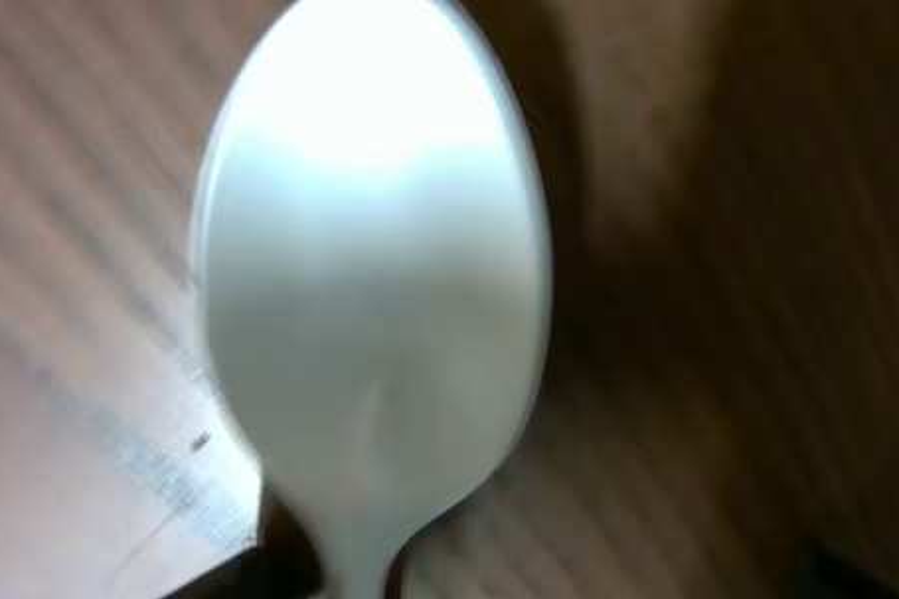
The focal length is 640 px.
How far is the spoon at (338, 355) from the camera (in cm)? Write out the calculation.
Actual size: about 3.8 cm
Endpoints: (212, 362), (544, 345)
Size in the image = sqrt((544 - 212)^2 + (362 - 345)^2) = 332 px
Depth = focal length * actual size / size in the image = 640 * 3.8 / 332 = 7.3 cm
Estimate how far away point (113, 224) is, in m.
0.07
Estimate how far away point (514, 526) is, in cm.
9.2
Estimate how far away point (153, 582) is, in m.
0.10
